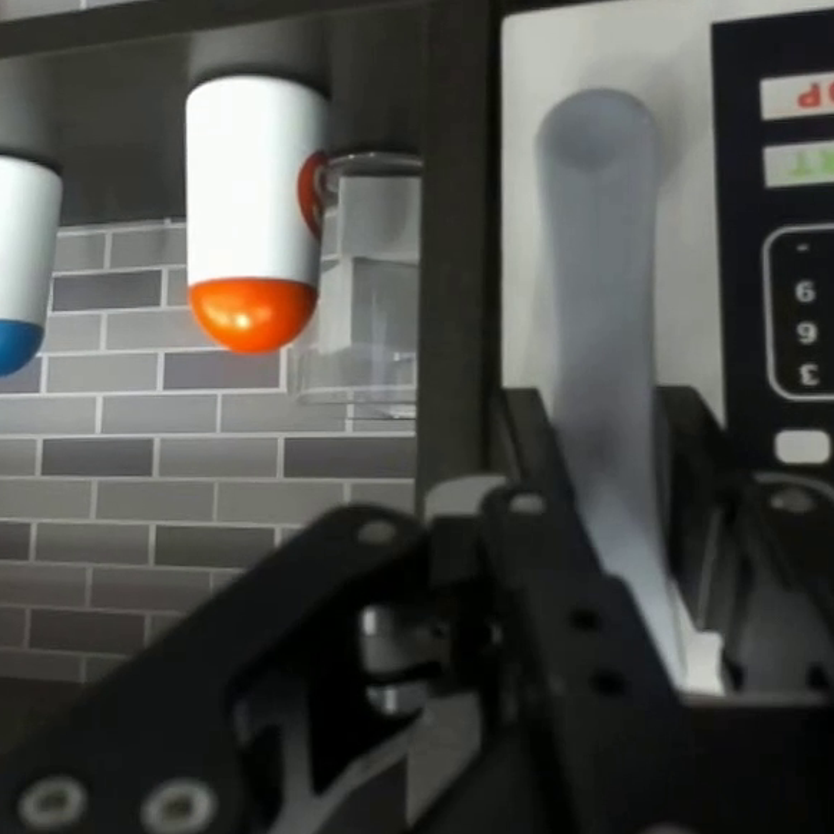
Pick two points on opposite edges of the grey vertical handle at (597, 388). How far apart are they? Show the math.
Real span: about 1.7 cm
Edges: (543, 391), (655, 385)
Span in the image = sqrt((655 - 543)^2 + (391 - 385)^2) = 112 px
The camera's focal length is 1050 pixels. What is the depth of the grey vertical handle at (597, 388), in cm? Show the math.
Depth = focal length * real span / span in the image = 1050 * 1.7 / 112 = 15.9 cm
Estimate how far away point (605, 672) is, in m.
0.090
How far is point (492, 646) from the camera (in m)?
0.120
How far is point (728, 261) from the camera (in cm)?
18.2
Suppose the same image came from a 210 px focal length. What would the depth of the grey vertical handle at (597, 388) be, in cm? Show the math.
Depth = focal length * real span / span in the image = 210 * 1.7 / 112 = 3.2 cm
